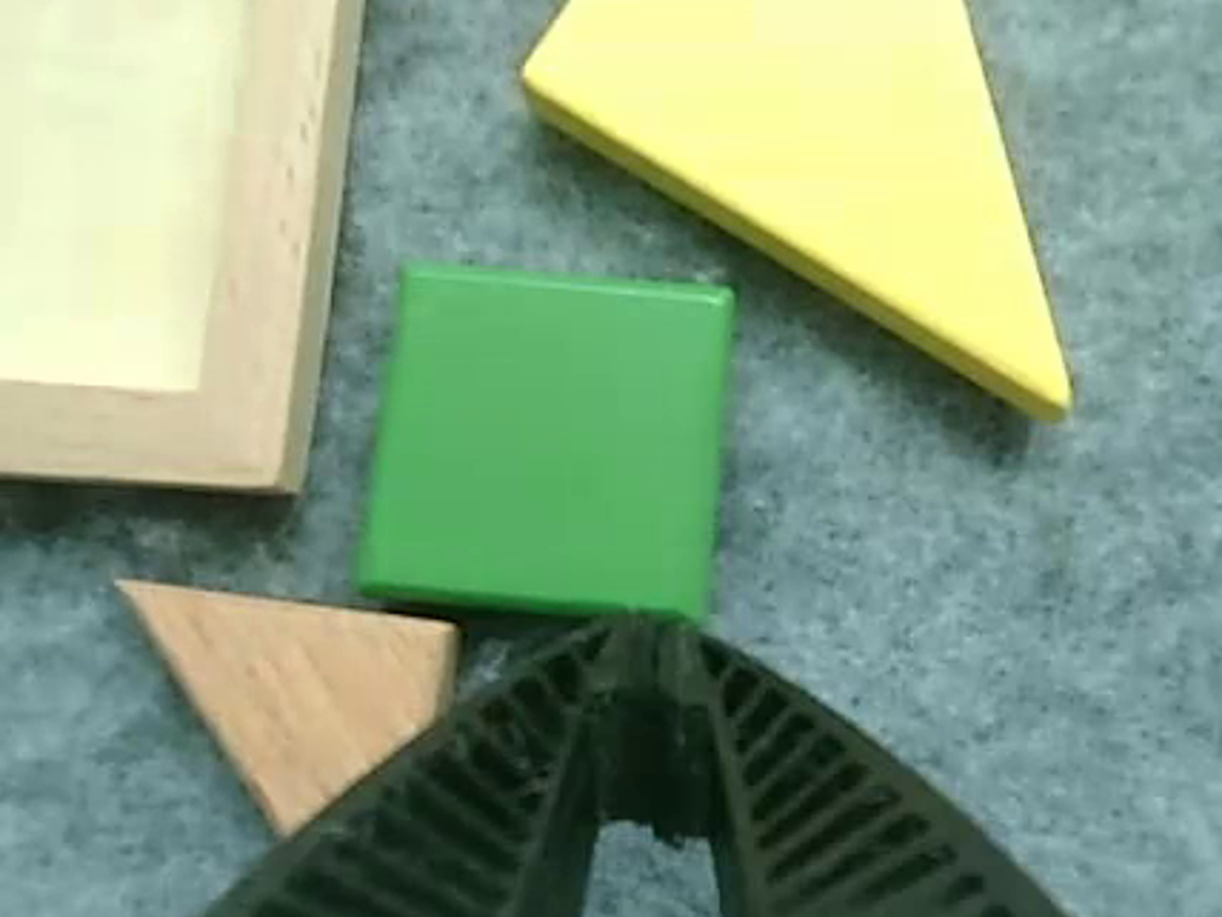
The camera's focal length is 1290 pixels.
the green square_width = 3 centimetres
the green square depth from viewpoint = 13 centimetres
